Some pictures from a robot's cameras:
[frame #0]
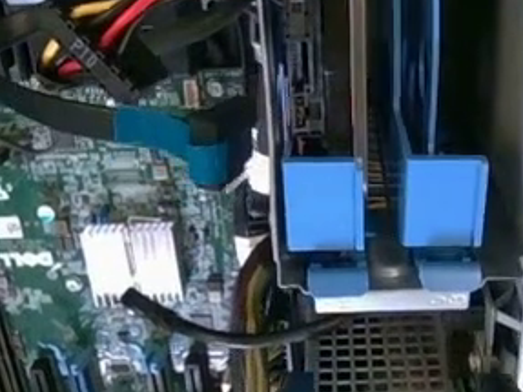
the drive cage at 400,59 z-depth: 21.5 centimeters
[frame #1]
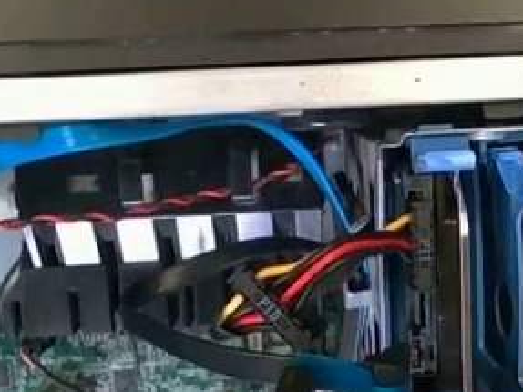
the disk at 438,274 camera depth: 19.8 centimeters
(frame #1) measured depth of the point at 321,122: 20.7 centimeters
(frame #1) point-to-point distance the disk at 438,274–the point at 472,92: 5.3 centimeters
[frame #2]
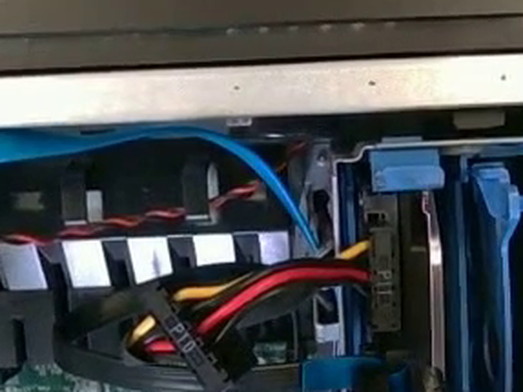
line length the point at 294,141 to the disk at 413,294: 6.1 centimeters
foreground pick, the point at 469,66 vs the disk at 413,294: The point at 469,66
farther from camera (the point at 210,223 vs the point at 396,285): The point at 210,223
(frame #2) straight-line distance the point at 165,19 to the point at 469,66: 6.5 centimeters
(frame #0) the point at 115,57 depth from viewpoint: 14.5 centimeters
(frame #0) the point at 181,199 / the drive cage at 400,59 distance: 16.5 centimeters
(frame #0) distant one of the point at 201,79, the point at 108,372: The point at 108,372
